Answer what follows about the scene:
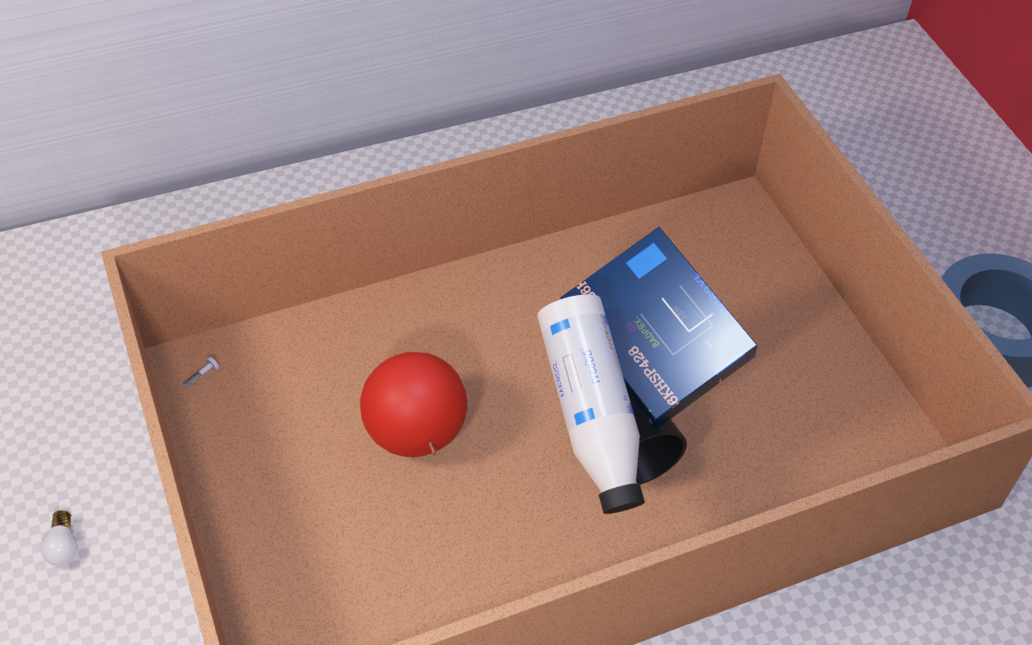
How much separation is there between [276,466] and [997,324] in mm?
630

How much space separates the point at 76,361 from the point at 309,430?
0.214 meters

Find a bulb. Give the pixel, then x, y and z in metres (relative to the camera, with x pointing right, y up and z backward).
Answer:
(59,540), at (-0.337, -0.161, -0.951)

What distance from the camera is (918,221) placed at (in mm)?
1204

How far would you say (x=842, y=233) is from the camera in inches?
43.55

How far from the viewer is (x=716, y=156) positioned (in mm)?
1189

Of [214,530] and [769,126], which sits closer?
[214,530]

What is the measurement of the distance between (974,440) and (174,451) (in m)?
0.606

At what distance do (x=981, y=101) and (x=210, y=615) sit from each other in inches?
36.42

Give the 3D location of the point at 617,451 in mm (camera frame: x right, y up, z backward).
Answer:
(70, -89, -891)

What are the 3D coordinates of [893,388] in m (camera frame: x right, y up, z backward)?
(0.316, -0.055, -1.079)

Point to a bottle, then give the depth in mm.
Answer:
[593, 397], 899 mm

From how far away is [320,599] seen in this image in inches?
37.36

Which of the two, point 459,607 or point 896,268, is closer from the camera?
point 459,607

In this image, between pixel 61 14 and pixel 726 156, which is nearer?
pixel 61 14

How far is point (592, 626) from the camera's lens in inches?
34.65

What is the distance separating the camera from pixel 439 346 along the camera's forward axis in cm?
109.8

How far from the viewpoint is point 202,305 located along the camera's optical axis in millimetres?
1078

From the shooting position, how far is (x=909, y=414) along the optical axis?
1.062 meters
